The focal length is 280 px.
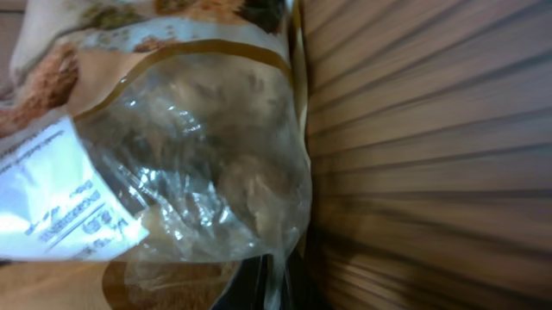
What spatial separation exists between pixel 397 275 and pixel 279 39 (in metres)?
0.095

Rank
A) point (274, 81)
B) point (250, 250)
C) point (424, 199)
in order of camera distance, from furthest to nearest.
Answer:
point (274, 81)
point (250, 250)
point (424, 199)

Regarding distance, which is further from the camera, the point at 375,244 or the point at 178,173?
the point at 178,173

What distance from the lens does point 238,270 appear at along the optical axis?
0.233 feet

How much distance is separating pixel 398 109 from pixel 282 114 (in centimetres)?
4.7

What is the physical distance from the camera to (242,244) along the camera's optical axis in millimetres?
90

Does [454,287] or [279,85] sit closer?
[454,287]

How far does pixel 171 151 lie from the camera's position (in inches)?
4.06

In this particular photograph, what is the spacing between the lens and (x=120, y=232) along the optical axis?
9.9cm

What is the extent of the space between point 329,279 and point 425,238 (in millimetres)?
45

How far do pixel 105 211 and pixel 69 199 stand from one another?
0.046 feet

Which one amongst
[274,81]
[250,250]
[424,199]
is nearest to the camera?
[424,199]

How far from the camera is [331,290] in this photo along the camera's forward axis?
0.336 feet

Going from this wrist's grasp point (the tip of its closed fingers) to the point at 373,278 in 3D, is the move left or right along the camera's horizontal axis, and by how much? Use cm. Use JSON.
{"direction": "right", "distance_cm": 3.0}

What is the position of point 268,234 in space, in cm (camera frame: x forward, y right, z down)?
(8.9, -0.2, 2.6)

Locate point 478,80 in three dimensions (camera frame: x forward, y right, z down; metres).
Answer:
(0.052, 0.038, -0.014)

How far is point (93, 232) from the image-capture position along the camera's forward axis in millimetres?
99

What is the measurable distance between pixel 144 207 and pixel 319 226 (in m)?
0.062

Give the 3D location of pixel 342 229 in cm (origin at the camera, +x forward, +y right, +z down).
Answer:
(8.9, 2.2, 2.4)

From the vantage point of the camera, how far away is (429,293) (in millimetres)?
72

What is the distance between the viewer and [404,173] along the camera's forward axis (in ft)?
0.221

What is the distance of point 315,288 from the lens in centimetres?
6.3

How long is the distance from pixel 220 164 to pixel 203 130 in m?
0.015

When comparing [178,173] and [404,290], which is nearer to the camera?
[404,290]

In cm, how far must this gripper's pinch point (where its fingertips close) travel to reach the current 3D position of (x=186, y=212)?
3.3

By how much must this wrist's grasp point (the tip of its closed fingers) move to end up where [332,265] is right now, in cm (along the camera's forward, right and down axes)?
(0.3, 2.1, 0.5)
